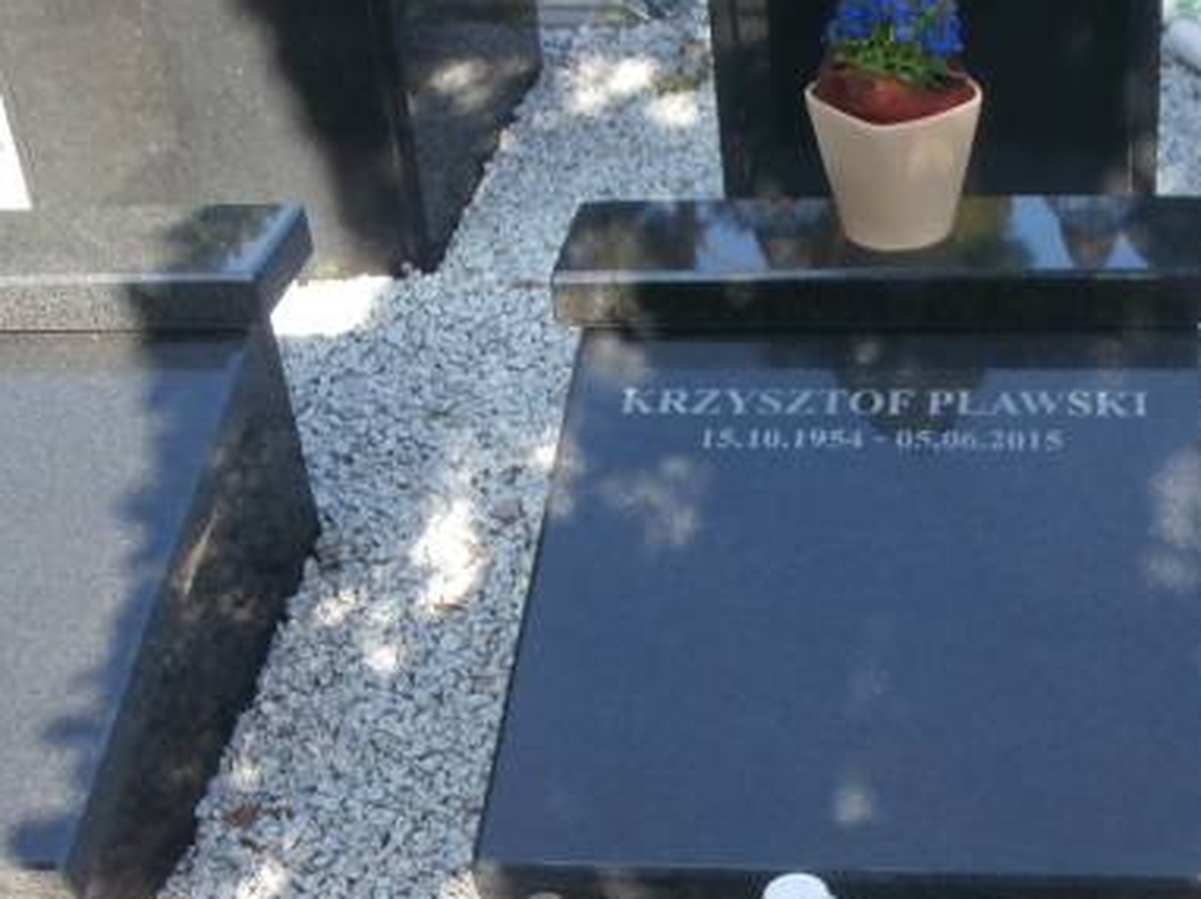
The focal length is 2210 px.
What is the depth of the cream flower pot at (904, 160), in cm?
213.1
